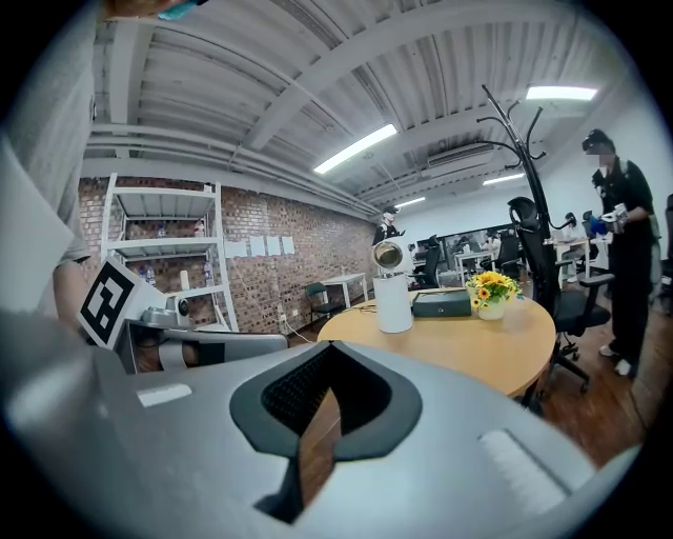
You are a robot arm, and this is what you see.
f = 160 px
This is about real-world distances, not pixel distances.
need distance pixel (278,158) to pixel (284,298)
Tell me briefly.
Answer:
I get 7.6ft.
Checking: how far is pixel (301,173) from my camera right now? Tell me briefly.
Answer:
It's roughly 7.8ft from the lens.
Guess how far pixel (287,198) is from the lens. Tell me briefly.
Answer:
About 8.8ft.
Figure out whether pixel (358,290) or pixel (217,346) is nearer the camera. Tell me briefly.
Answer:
Should be pixel (217,346).
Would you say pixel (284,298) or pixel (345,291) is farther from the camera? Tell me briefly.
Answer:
Pixel (345,291), by depth.
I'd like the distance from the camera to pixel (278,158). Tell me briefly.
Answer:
7.6ft.
